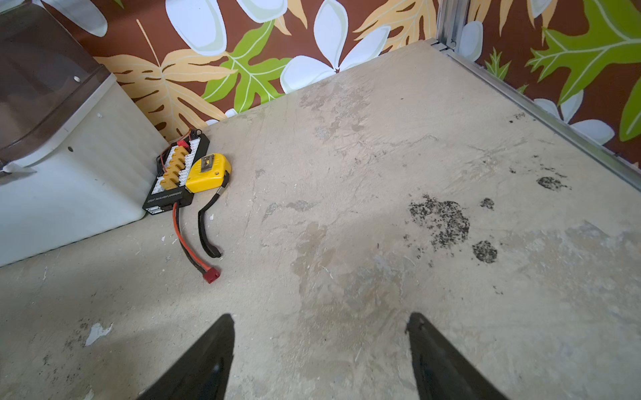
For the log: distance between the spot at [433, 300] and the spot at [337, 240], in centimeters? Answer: Close to 9.8 cm.
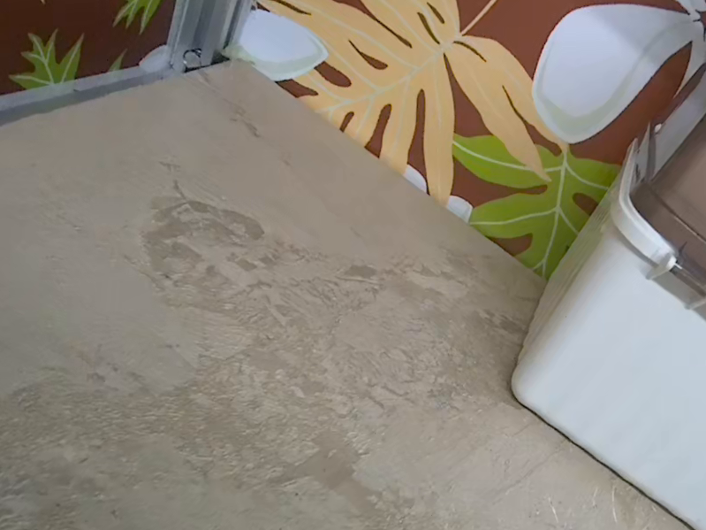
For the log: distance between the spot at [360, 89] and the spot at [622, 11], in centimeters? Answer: Close to 22.3 cm.
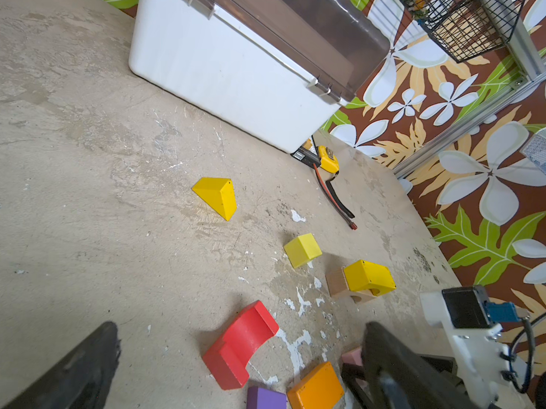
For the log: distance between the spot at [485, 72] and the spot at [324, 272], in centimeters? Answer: Close to 72.1 cm.
